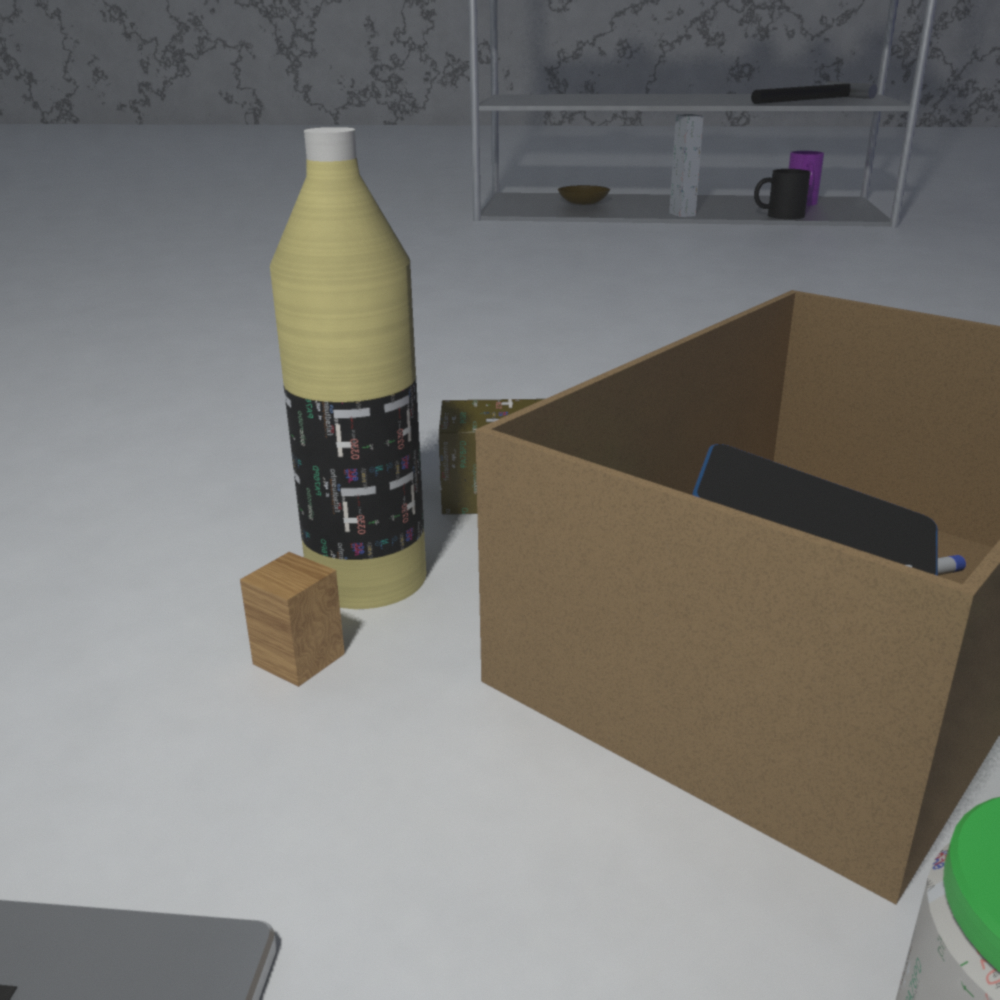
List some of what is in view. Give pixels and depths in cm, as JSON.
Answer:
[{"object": "block", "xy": [293, 617], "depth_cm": 58.0}, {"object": "phone", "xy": [817, 507], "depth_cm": 60.0}]

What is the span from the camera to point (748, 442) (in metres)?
0.79

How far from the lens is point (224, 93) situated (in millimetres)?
3617

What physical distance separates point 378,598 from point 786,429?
15.03 inches

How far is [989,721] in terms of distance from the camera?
507 mm

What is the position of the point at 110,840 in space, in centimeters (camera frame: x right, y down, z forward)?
(-19.7, 17.3, 49.0)

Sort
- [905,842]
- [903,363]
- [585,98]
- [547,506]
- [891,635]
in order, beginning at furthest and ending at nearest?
[585,98] → [903,363] → [547,506] → [905,842] → [891,635]

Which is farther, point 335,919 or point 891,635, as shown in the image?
point 335,919

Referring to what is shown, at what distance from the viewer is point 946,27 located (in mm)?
3222

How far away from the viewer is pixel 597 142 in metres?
3.06

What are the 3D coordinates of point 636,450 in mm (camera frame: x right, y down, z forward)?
(92, -34, 655)

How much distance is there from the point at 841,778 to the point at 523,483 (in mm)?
212

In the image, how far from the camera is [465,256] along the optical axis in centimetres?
165.2

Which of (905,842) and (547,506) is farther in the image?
(547,506)

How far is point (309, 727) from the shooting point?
566 mm

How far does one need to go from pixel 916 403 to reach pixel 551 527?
380mm

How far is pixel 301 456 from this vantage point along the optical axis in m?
0.64

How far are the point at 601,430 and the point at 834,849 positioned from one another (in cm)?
27.7
